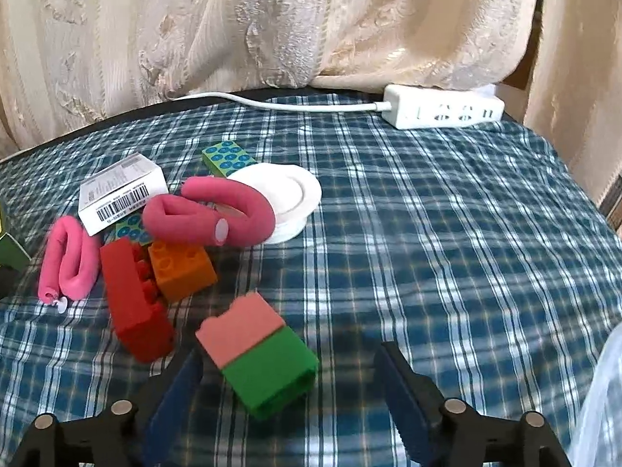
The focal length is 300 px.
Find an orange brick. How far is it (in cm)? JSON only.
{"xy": [183, 269], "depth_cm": 14.8}
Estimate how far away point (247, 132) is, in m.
0.276
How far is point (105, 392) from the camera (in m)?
0.123
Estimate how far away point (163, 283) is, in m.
0.144
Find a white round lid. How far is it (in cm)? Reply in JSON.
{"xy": [289, 199], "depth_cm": 17.7}
